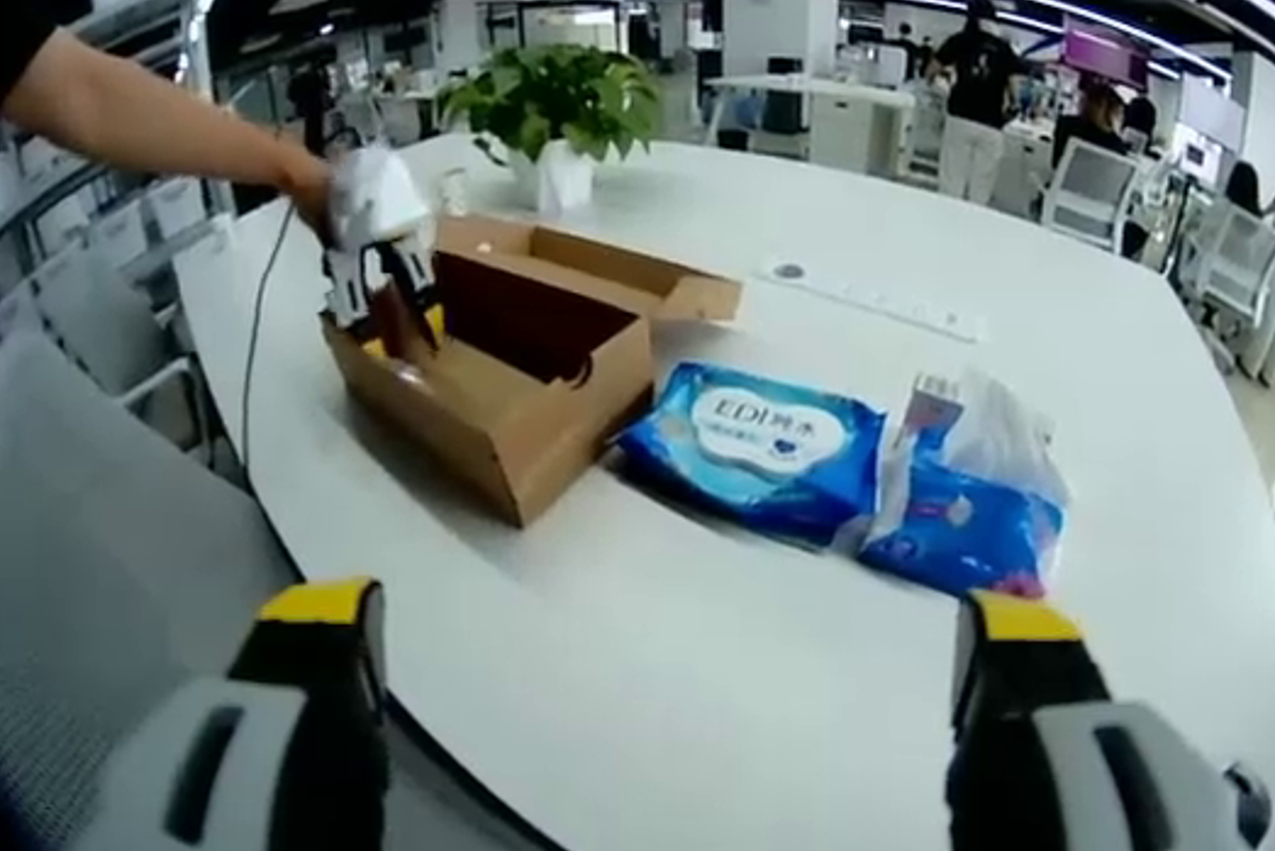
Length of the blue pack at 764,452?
16.8 cm.
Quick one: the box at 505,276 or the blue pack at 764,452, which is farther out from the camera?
The box.
